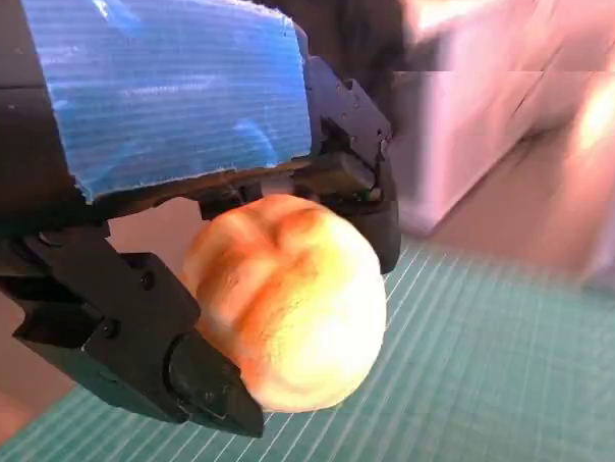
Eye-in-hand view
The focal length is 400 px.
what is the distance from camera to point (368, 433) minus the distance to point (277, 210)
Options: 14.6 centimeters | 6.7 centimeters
6.7 centimeters
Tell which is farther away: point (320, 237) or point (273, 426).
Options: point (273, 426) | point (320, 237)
point (273, 426)
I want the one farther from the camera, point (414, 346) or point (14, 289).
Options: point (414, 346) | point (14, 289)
point (414, 346)
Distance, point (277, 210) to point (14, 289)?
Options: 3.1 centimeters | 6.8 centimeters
6.8 centimeters
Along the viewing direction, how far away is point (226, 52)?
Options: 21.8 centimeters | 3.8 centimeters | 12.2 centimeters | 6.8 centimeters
6.8 centimeters
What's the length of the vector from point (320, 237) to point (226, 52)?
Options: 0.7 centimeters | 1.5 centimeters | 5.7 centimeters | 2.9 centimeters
5.7 centimeters
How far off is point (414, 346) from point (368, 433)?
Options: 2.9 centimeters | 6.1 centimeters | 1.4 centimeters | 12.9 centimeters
6.1 centimeters
